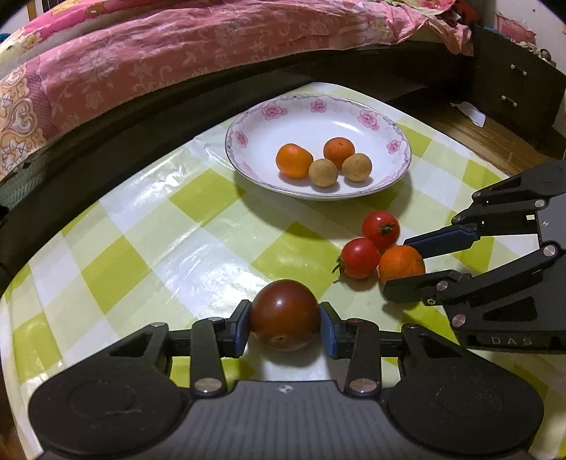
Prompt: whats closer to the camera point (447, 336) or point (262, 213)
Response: Point (447, 336).

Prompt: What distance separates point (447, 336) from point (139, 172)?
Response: 0.324 m.

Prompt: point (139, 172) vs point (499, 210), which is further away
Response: Point (139, 172).

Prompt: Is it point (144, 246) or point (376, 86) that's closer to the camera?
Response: Point (144, 246).

